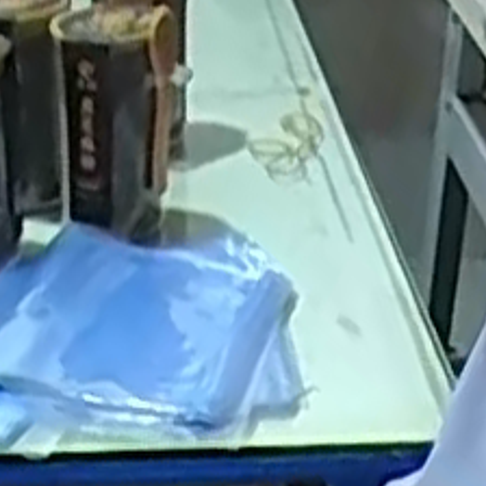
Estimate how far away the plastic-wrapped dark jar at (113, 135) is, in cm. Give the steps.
Edges: (121, 4), (121, 237)
True span ≈ 14.2 cm
Span in the image = 237 − 4 = 233 px
Focal length ≈ 1410 px
Depth = focal length × true span ÷ span in the image = 1410 × 14.2 ÷ 233 = 85.9 cm
